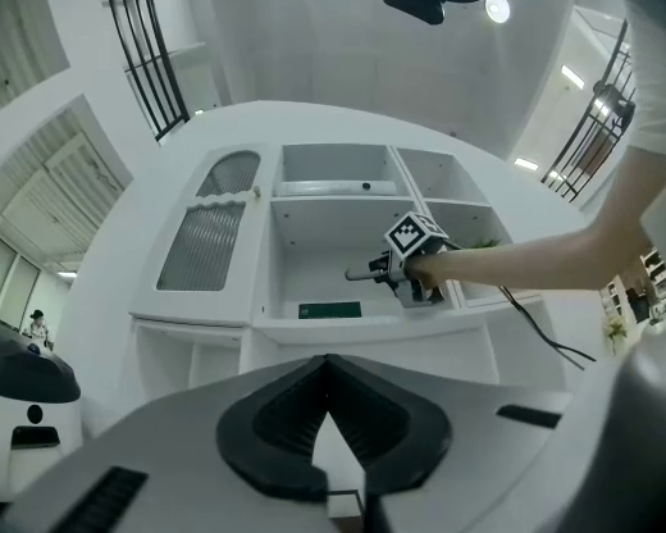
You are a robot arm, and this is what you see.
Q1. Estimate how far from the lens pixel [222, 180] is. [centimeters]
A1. 50.6 centimeters, roughly.

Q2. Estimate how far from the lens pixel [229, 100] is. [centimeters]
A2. 239.1 centimeters, roughly.

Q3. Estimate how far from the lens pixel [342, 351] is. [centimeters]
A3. 52.5 centimeters, roughly.

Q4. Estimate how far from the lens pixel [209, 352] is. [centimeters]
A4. 48.3 centimeters, roughly.

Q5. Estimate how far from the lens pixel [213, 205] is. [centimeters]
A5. 44.6 centimeters, roughly.

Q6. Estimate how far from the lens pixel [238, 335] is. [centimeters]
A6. 31.2 centimeters, roughly.

